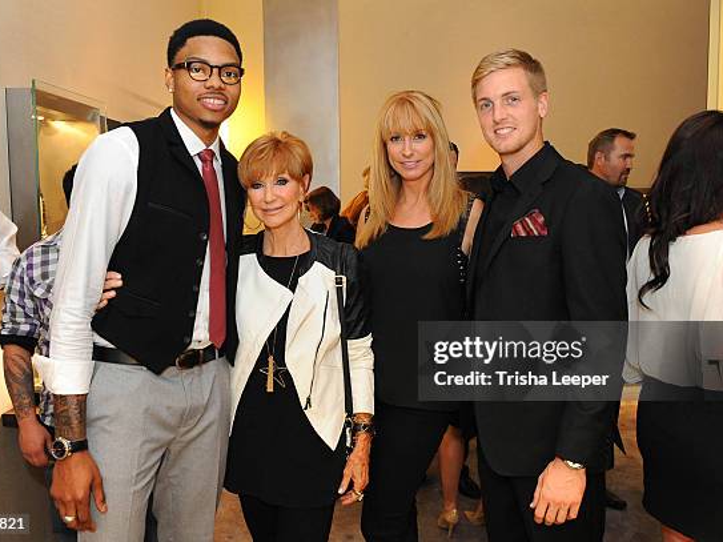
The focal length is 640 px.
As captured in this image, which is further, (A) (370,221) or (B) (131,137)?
(A) (370,221)

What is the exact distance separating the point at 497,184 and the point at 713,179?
56 centimetres

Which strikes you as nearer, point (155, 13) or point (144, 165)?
point (144, 165)

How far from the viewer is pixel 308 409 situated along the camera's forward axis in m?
1.83

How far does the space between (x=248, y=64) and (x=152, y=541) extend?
5.18 m

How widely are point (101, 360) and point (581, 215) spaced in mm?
1238

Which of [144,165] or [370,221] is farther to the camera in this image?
[370,221]

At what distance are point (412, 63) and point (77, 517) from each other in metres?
5.77

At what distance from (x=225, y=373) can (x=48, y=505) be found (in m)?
1.42

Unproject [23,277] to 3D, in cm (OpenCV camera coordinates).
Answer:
(-102, 2, 191)

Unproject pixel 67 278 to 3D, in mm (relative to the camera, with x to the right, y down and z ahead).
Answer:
(-694, 19, 1495)

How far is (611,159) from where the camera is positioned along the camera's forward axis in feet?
14.2

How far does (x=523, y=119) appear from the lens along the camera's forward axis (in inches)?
68.4

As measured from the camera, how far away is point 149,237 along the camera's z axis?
1577 mm

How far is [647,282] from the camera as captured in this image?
5.95ft

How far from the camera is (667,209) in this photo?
1798 millimetres

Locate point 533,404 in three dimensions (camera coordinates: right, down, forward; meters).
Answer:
(0.45, 0.35, 1.70)

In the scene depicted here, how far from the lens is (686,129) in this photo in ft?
5.86

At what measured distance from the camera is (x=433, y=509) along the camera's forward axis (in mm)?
3494

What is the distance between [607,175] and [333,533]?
9.59 ft

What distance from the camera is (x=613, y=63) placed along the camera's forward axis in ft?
21.9

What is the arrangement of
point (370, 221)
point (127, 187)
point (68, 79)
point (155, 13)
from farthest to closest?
point (155, 13)
point (68, 79)
point (370, 221)
point (127, 187)

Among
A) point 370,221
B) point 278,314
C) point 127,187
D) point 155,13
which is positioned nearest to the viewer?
point 127,187
